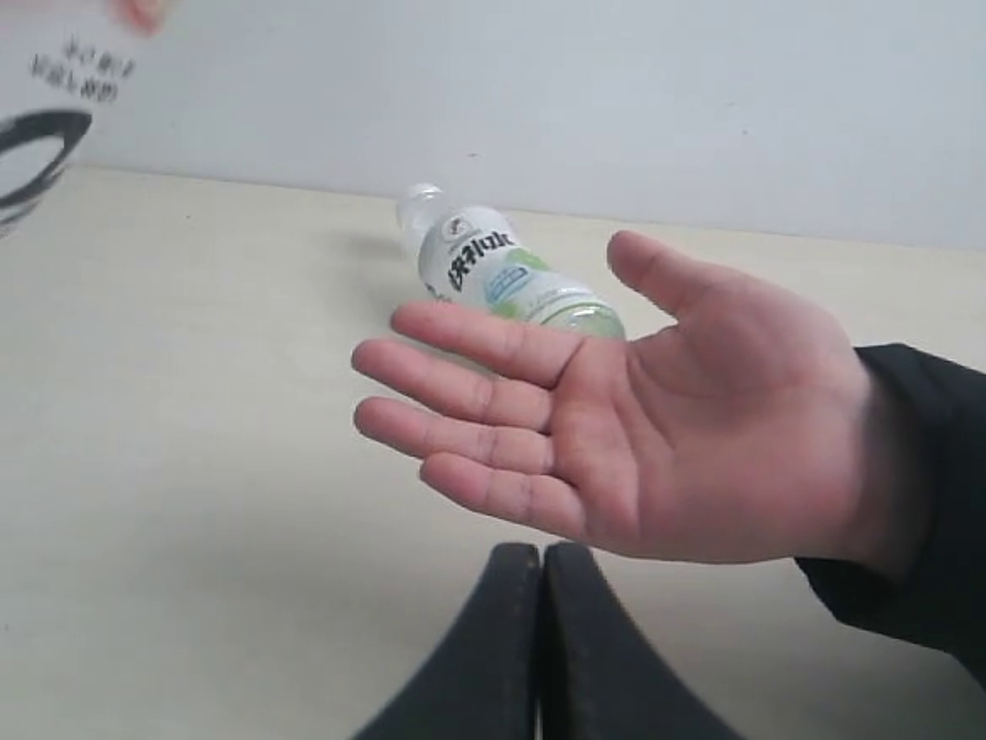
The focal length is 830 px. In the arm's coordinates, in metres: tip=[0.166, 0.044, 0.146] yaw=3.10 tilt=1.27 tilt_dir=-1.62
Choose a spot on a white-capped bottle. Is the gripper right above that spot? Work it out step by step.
White-capped bottle: pixel (496, 270)
Where the gripper would land: below the image
Gap right in the image ≈ -0.015 m
Gap up in the image ≈ 0.296 m
Image right, in the arm's axes = (cos(yaw), sin(yaw)) = (cos(3.10), sin(3.10)) = (-0.999, 0.042)
Image up, in the arm's axes = (-sin(yaw), cos(yaw)) = (-0.042, -0.999)
Move = gap right × image right + gap up × image up = -0.015 × (-0.999, 0.042) + 0.296 × (-0.042, -0.999) = (0.003, -0.296) m
New position = tip + move = (0.166, 0.044) + (0.003, -0.296) = (0.169, -0.252) m
Distance to move = √(0.003² + (-0.296)²) = 0.296 m
Lined up (within 0.02 m)? 0.296 ≥ 0.02, so no
